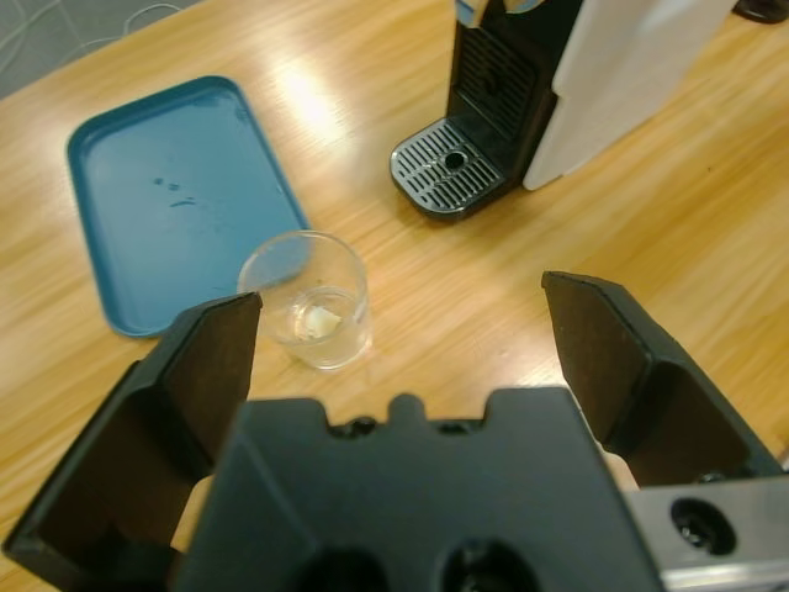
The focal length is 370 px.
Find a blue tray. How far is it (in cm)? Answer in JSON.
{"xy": [174, 196], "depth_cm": 32.2}
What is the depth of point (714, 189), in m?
0.330
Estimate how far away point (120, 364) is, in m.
0.275
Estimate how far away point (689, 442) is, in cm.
6.9
